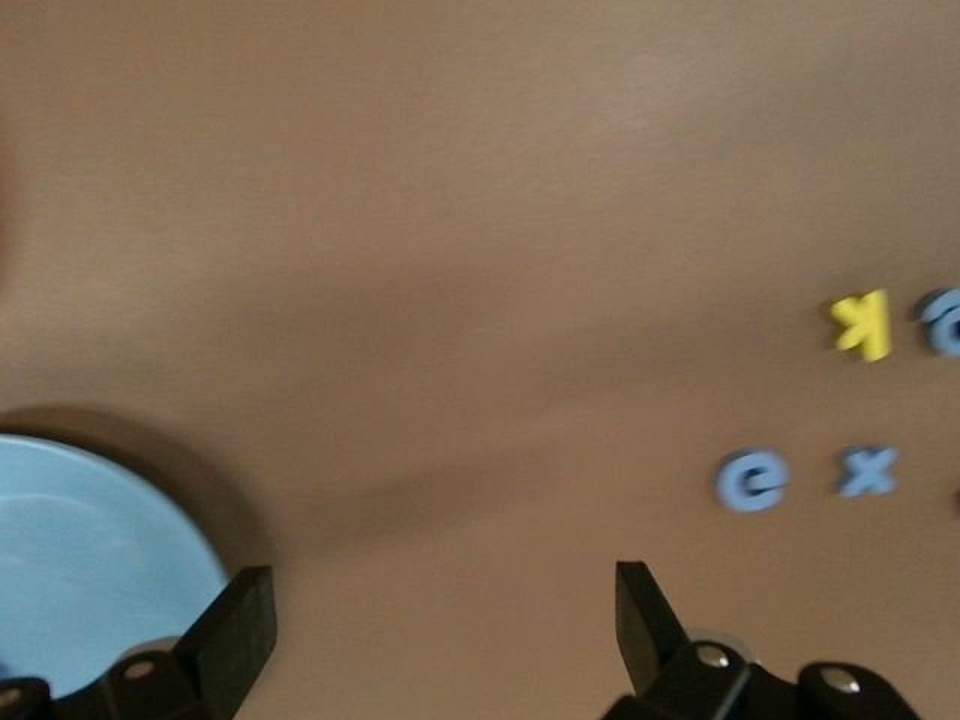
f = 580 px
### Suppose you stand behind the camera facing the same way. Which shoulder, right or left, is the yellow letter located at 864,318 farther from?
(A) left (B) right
A

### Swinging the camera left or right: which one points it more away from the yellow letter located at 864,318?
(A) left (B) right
A

